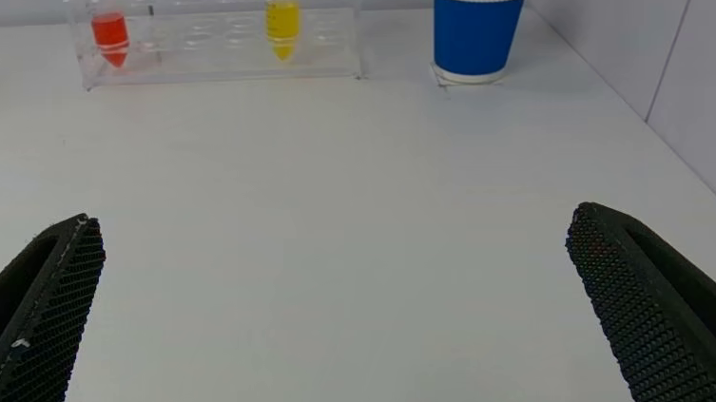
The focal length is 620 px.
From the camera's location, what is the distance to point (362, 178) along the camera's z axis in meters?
0.404

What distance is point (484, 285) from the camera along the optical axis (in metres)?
0.321

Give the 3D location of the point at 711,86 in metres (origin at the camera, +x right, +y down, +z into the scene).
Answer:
(0.211, -0.068, 0.405)

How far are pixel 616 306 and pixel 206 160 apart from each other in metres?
0.345

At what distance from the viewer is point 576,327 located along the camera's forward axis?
299 mm

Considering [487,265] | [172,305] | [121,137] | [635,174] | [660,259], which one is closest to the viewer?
[660,259]

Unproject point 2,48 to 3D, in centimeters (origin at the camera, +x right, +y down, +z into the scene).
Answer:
(-35.3, -15.2, 59.1)

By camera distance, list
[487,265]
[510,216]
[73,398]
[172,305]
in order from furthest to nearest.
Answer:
[510,216]
[487,265]
[172,305]
[73,398]

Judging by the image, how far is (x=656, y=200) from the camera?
39.1cm

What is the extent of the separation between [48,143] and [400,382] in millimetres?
321

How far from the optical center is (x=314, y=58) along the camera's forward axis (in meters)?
0.543

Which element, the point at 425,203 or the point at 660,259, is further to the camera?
the point at 425,203

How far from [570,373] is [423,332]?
65mm

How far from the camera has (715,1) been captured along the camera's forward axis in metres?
0.401

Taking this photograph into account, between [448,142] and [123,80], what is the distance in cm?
28.1

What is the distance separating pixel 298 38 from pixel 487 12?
0.154 metres

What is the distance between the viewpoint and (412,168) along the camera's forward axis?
0.415 metres

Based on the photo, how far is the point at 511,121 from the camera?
473 mm

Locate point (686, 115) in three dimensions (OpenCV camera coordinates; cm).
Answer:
(21.0, -5.4, 43.1)

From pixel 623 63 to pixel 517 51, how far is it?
0.103 metres

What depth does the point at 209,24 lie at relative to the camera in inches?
24.94

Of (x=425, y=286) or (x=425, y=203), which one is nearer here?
(x=425, y=286)

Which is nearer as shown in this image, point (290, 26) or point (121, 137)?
point (121, 137)
